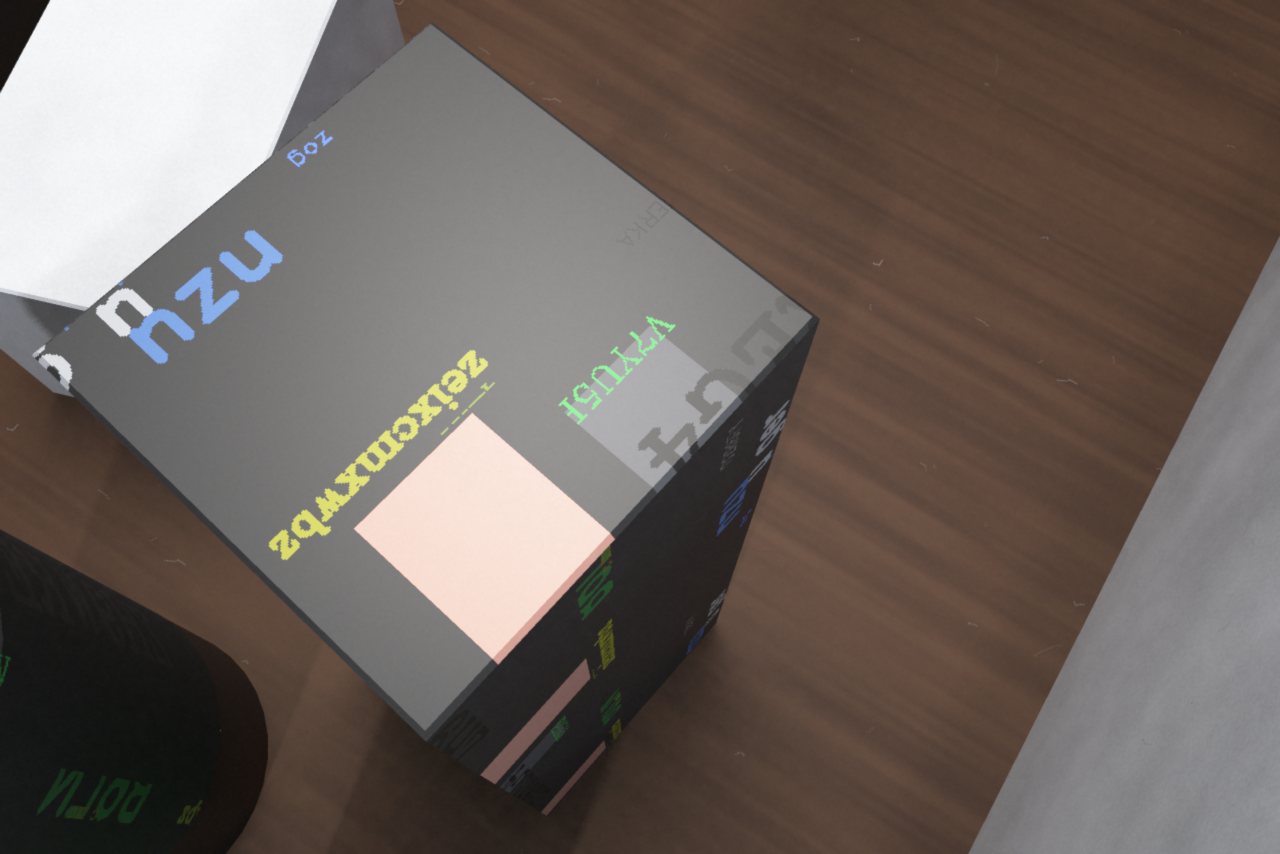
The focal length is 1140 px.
What's the 3D distance the spot at pixel (753, 49) to the box near (459, 407), in mm? Answer in a sentence.
The actual distance between the spot at pixel (753, 49) and the box near (459, 407) is close to 304 millimeters.
What's the 3D distance the spot at pixel (671, 488) to the spot at pixel (311, 110), in mm? Answer in a sentence.
The actual distance between the spot at pixel (671, 488) and the spot at pixel (311, 110) is close to 218 millimeters.
What's the 3D distance the spot at pixel (449, 218) to the spot at pixel (54, 797), in mm? Answer in a sentence.
The actual distance between the spot at pixel (449, 218) and the spot at pixel (54, 797) is close to 137 millimeters.
What's the 3D distance the spot at pixel (138, 235) to the spot at pixel (105, 188), in mm? Answer in a sentence.
The actual distance between the spot at pixel (138, 235) and the spot at pixel (105, 188) is close to 18 millimeters.
